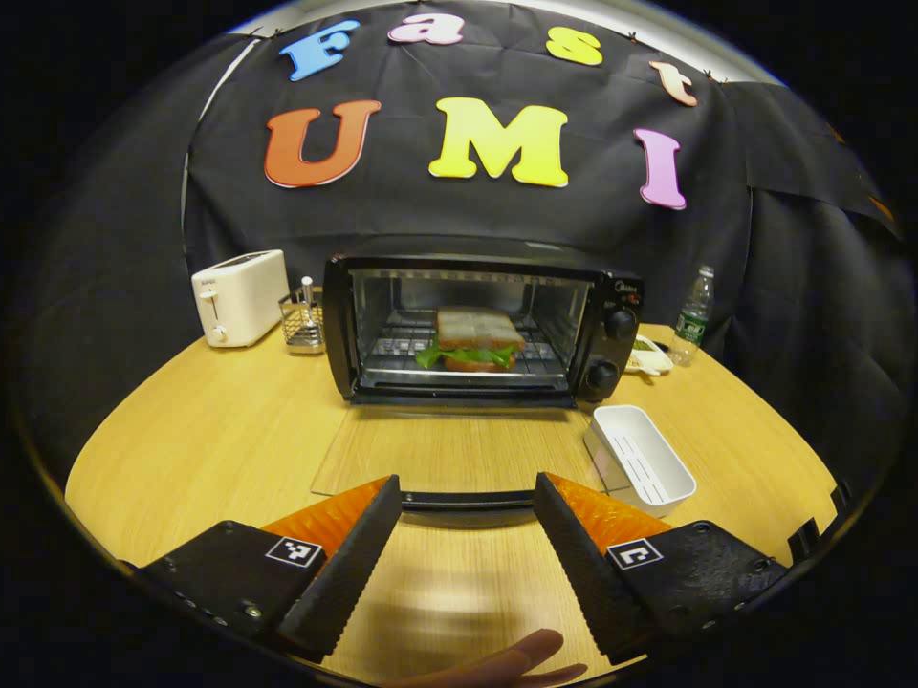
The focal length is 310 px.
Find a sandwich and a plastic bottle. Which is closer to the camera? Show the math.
Sandwich: at (475, 342), depth ≈ 32.2 cm
Plastic bottle: at (696, 309), depth ≈ 42.5 cm
Depths: 32.2 < 42.5
Answer: sandwich
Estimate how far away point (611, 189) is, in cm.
60.7
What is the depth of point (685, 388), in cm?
40.7
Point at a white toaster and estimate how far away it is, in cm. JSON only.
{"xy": [237, 285], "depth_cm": 36.4}
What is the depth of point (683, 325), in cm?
45.4
